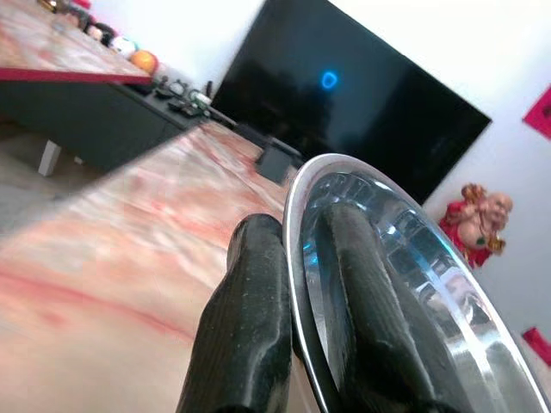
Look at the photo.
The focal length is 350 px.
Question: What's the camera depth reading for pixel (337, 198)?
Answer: 15.9 cm, roughly.

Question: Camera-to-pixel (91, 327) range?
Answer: Depth: 21.8 cm.

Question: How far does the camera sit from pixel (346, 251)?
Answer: It's about 7.3 cm away.

